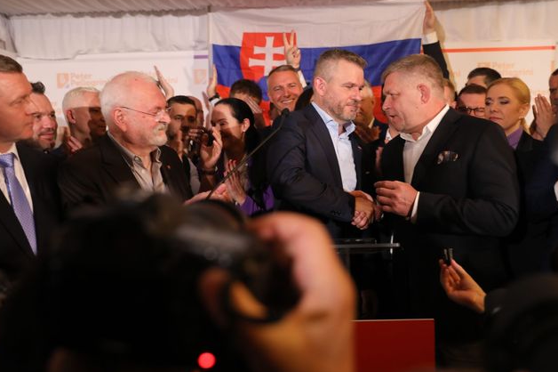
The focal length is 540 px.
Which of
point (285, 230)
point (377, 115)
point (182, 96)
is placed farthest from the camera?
point (377, 115)

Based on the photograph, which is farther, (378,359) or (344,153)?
(344,153)

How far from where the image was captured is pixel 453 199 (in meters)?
2.58

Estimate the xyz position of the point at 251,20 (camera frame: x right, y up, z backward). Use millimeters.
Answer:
(-345, 2098, -6877)

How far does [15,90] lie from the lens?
216 centimetres

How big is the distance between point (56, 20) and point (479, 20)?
225 inches

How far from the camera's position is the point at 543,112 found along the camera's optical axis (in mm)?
3869

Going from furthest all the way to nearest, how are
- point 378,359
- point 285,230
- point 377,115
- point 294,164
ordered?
point 377,115 > point 294,164 > point 378,359 > point 285,230

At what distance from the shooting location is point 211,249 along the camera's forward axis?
1.37 ft

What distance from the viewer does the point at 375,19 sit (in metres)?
6.69

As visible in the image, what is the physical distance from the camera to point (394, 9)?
662cm

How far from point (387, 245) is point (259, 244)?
175 cm

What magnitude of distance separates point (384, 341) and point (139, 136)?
1838 millimetres

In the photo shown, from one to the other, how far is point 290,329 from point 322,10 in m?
6.79

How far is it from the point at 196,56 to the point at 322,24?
1833mm

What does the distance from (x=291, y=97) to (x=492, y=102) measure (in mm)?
1735

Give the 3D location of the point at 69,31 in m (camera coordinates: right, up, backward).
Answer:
(-2.91, 2.14, -7.53)

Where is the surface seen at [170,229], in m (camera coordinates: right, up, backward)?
(-0.09, -0.03, -0.43)

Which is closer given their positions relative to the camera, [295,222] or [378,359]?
[295,222]

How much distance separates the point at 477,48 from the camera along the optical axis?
6.94m

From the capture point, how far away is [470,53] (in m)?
6.94

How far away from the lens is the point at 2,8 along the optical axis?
723cm

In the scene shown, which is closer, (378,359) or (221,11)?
(378,359)
